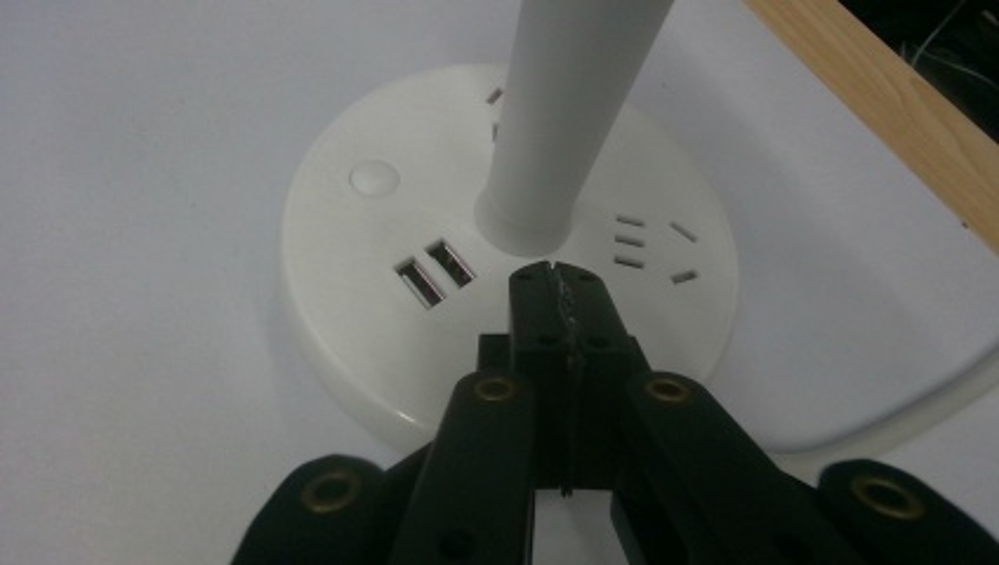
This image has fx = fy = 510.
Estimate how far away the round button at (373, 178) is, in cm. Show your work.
Actual span ≈ 1.2 cm
Edge pixels: (349, 178), (399, 178)
Span in the image = 399 - 349 = 50 px
Distance = focal length * actual span / span in the image = 510 * 1.2 / 50 = 12.2 cm
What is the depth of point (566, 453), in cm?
7.7
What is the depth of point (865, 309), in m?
0.170
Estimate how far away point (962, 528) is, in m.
0.051
